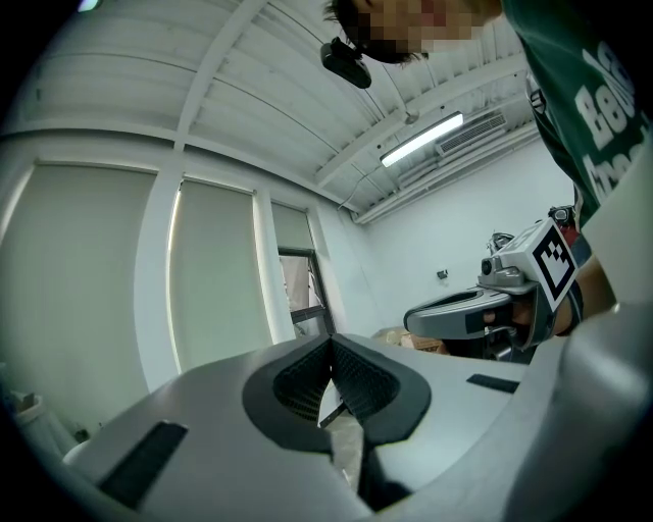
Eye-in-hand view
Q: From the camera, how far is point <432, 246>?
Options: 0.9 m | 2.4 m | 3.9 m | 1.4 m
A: 2.4 m
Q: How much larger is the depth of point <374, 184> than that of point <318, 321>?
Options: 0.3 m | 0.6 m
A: 0.6 m
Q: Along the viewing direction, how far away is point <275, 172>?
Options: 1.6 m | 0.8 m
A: 1.6 m
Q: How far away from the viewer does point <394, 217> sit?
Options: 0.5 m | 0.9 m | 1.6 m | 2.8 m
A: 2.8 m
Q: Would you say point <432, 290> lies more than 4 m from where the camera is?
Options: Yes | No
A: No
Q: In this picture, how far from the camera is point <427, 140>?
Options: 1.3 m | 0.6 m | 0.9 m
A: 1.3 m
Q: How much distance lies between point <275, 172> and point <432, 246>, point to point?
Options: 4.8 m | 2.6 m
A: 2.6 m
